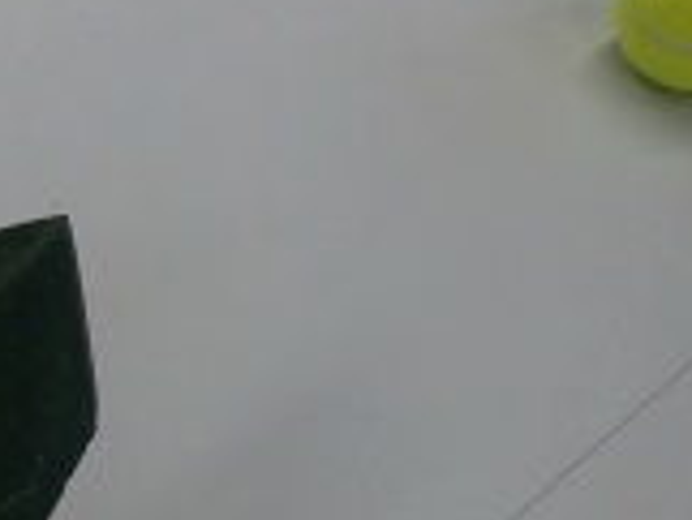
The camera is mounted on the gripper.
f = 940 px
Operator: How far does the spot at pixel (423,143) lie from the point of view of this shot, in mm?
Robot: It's roughly 343 millimeters from the lens.
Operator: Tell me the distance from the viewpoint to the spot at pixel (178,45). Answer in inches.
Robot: Somewhere near 14.3 inches.
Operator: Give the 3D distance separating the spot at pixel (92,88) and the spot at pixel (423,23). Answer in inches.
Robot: Somewhere around 5.5 inches.
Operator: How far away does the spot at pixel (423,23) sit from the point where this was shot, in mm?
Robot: Around 396 millimeters.
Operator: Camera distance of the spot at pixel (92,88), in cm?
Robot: I'd estimate 33.9 centimeters.
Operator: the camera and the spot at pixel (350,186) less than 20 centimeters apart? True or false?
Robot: false
